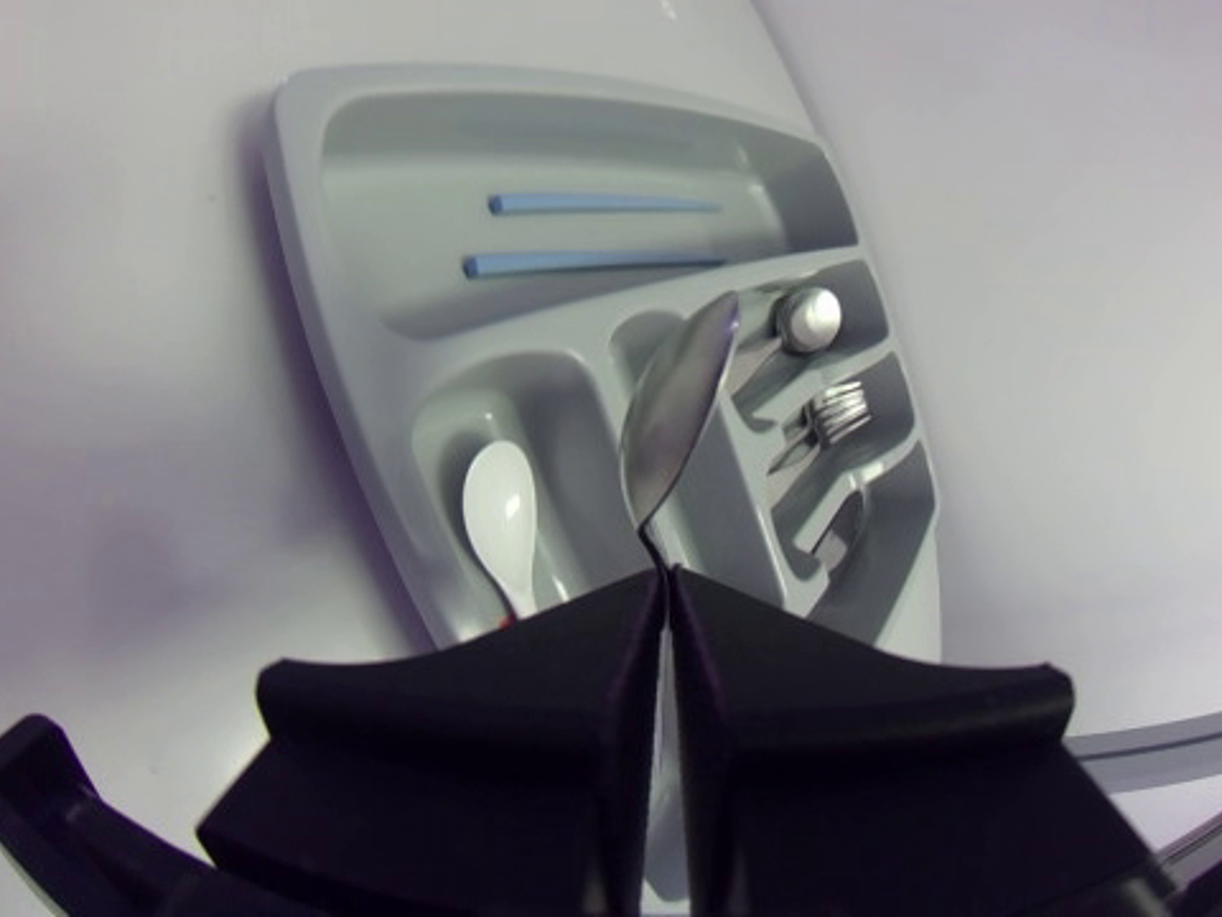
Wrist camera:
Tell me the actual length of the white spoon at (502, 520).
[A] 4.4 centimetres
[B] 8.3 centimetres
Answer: [A]
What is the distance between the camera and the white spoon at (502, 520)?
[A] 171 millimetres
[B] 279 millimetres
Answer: [A]
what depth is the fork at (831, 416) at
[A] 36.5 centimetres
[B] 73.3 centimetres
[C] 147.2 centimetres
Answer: [A]
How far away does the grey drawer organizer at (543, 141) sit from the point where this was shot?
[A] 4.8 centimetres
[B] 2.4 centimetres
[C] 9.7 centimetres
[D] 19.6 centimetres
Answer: [D]
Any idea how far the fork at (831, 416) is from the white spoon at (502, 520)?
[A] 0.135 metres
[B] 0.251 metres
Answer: [B]
